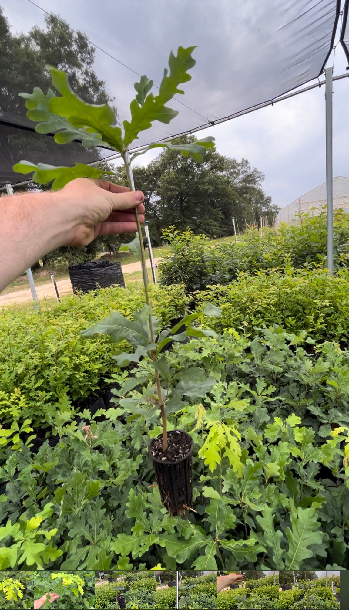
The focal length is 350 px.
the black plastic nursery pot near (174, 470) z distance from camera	554 millimetres.
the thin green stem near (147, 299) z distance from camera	500 millimetres.
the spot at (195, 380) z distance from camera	548 millimetres.
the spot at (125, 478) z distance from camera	705 millimetres.
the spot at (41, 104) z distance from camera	446 millimetres.
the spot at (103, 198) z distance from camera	606 millimetres.
